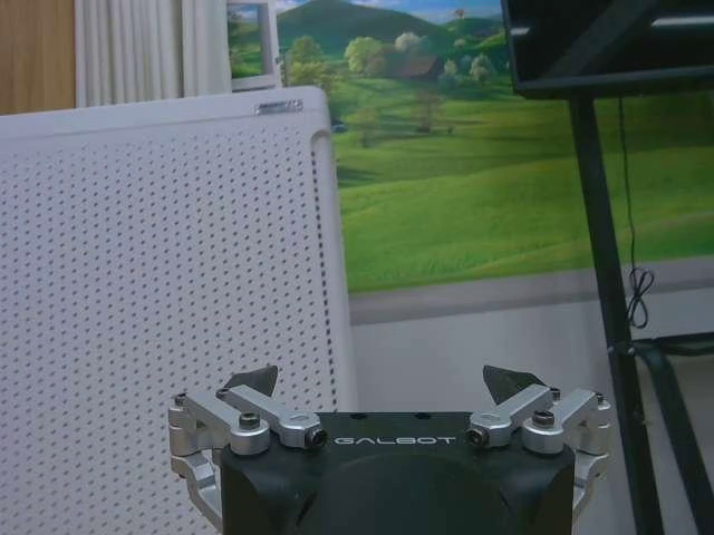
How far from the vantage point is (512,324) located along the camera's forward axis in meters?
1.129

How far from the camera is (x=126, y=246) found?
24.88 inches

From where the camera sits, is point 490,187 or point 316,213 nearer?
point 316,213

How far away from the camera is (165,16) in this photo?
107.8 cm

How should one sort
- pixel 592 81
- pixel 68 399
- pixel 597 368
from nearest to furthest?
1. pixel 68 399
2. pixel 592 81
3. pixel 597 368

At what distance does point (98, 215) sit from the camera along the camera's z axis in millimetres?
638

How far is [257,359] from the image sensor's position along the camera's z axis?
612 mm

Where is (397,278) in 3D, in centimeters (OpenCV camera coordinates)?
(10.1, 0.9, 114.7)

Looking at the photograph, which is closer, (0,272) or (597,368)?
(0,272)

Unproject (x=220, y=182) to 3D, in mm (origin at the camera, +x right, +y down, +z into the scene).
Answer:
(-203, -135, 642)

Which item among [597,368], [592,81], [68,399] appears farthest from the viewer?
[597,368]

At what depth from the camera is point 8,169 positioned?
0.645m

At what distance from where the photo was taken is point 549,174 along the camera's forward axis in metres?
1.168

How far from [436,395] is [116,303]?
77.8 centimetres

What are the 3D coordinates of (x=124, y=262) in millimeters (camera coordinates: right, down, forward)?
(-337, -17, 630)

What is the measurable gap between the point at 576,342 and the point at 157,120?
1.056 meters

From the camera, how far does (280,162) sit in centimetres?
64.6

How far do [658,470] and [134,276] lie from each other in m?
1.257

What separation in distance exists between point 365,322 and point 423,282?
0.599 feet

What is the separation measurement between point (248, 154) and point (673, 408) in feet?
2.961

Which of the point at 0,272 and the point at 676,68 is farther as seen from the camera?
the point at 676,68

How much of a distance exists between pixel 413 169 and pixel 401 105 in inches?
7.32

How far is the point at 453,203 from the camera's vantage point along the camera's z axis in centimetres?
116.5
